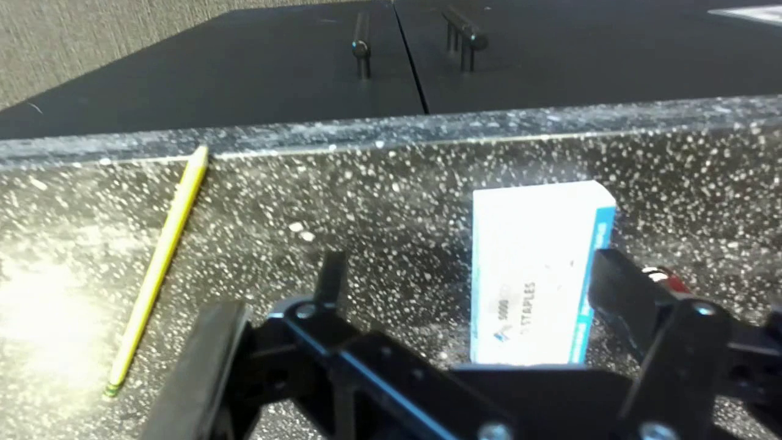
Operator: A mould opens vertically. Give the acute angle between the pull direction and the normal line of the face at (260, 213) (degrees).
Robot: 0
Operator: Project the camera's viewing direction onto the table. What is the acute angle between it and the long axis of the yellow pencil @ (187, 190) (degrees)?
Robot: 32
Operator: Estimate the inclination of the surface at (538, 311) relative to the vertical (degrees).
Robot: 86
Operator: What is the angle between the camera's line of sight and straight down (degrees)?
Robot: 30
